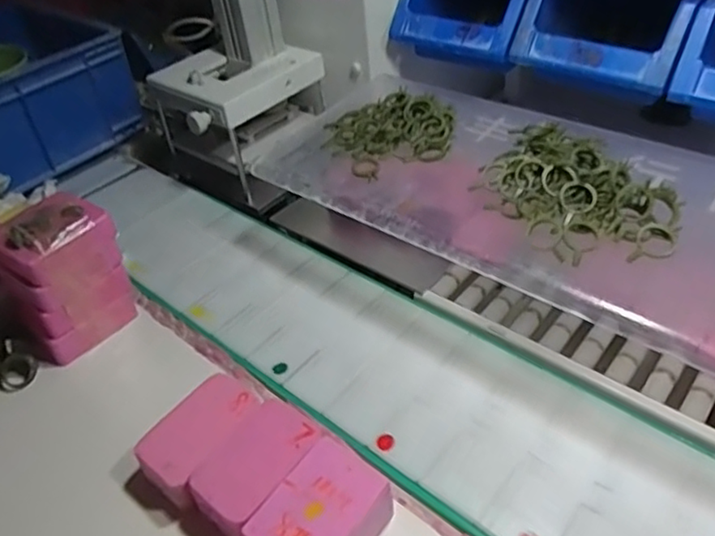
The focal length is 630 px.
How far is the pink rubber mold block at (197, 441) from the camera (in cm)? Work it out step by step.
Edge pixels: (233, 376), (159, 489)
Real span ≈ 8.2 cm
Apparent span = sqrt((233 - 159)^2 + (489 - 376)^2) = 135 px
Distance = focal length * real span / apparent span = 630 * 8.2 / 135 = 38.3 cm
